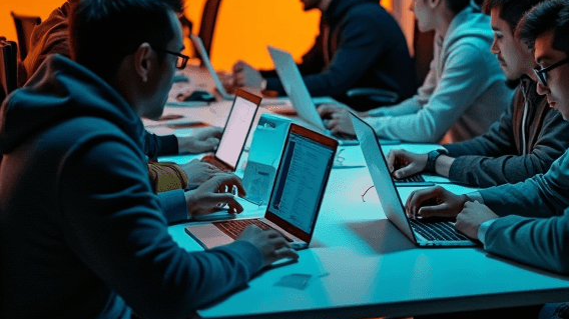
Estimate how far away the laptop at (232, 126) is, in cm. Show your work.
Endpoints: (255, 94), (217, 168)
Real span: about 24.6 cm
Span in pixels = sqrt((255 - 217)^2 + (168 - 94)^2) = 83 px
Focal length: about 1130 px
Depth = focal length * real span / span in pixels = 1130 * 24.6 / 83 = 334.9 cm
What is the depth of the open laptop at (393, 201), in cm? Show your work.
Endpoints: (352, 113), (472, 246)
Real span: about 39.4 cm
Span in pixels = sqrt((472 - 352)^2 + (246 - 113)^2) = 179 px
Depth = focal length * real span / span in pixels = 1130 * 39.4 / 179 = 248.7 cm
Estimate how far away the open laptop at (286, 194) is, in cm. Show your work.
Endpoints: (322, 134), (208, 249)
Real span: about 35.2 cm
Span in pixels = sqrt((322 - 208)^2 + (249 - 134)^2) = 162 px
Depth = focal length * real span / span in pixels = 1130 * 35.2 / 162 = 245.5 cm
